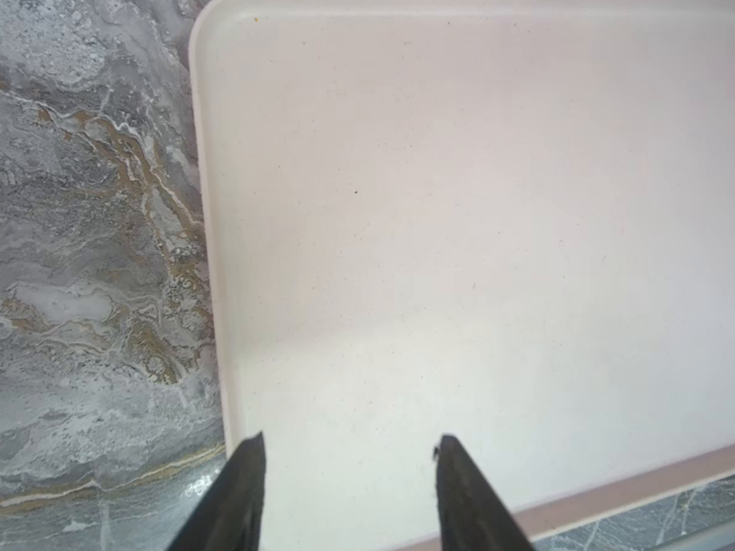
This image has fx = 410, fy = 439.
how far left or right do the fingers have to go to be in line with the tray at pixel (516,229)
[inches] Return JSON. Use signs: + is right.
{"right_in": 3.7}
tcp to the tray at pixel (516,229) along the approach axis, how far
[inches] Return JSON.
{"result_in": 5.6}
